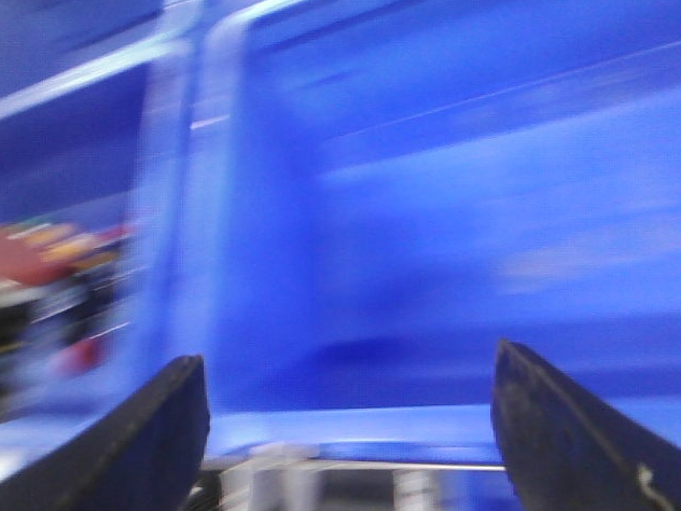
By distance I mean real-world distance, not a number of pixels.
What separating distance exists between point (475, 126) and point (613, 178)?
4.85 inches

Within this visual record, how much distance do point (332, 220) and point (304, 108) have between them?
101mm

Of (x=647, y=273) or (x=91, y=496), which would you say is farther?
(x=647, y=273)

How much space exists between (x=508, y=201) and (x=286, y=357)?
0.218 m

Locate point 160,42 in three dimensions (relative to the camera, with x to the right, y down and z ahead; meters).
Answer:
(-0.157, -0.185, 0.460)

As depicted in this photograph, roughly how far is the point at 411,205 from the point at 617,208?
0.161 metres

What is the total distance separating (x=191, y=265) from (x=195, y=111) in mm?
129

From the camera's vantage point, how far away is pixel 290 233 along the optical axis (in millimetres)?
429

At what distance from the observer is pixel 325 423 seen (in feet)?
0.834

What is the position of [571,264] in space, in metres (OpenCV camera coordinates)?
(0.170, 0.007, 0.393)

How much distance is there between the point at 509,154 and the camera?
1.474ft

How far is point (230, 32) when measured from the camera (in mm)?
421

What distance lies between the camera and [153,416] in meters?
0.088

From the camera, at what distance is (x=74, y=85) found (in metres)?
0.508

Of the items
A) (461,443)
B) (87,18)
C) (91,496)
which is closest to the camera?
(91,496)

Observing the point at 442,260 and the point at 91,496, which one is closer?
the point at 91,496

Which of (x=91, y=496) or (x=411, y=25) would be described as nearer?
(x=91, y=496)

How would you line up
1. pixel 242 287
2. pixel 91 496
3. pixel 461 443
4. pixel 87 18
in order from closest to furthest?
pixel 91 496, pixel 461 443, pixel 242 287, pixel 87 18

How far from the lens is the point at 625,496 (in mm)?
67

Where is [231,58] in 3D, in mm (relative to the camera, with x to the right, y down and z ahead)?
(-85, -153, 410)

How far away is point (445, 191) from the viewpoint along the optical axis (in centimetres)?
46.3

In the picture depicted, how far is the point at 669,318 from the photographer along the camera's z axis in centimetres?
35.2

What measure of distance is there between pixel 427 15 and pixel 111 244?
41.8 centimetres
